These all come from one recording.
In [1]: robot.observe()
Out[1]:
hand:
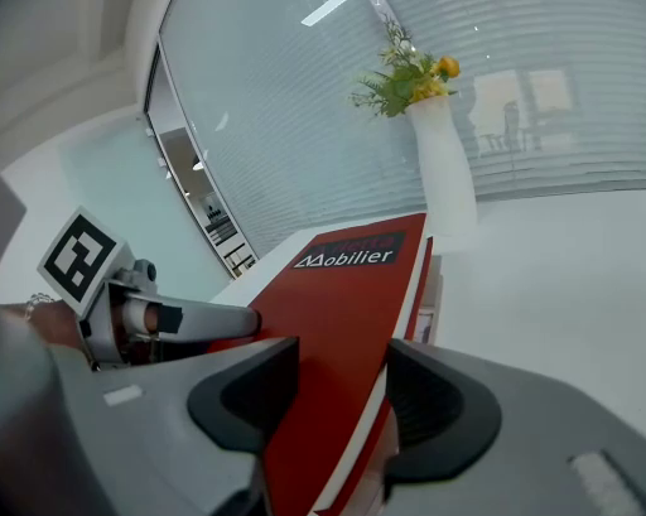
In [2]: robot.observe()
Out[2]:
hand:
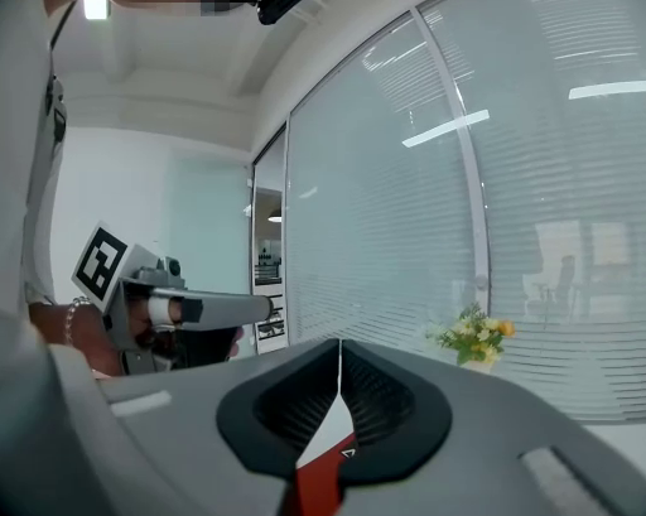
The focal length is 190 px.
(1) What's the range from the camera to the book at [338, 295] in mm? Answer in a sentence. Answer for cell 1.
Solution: Relative to the camera, the book at [338, 295] sits at a depth of 145 mm.
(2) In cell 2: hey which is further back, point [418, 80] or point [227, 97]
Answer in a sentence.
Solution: Comparing point [227, 97] and point [418, 80], the more distant object is point [227, 97].
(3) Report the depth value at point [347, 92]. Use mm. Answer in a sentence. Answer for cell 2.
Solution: The z-distance from the camera to point [347, 92] is 781 mm.
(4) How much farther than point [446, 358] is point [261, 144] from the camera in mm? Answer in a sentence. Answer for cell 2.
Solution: The range offset of point [261, 144] beyond point [446, 358] is 1251 mm.
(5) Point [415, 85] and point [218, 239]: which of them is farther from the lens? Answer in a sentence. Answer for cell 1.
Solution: Comparing how far point [415, 85] and point [218, 239] are from the camera, the farther is point [218, 239].
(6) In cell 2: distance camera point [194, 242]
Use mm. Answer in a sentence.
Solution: The camera sees point [194, 242] at a depth of 1761 mm.
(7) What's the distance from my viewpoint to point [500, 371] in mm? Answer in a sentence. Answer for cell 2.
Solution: The distance between the camera and point [500, 371] comes out to 341 mm.
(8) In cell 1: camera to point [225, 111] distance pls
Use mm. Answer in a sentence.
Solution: Point [225, 111] has a depth from the camera of 641 mm.
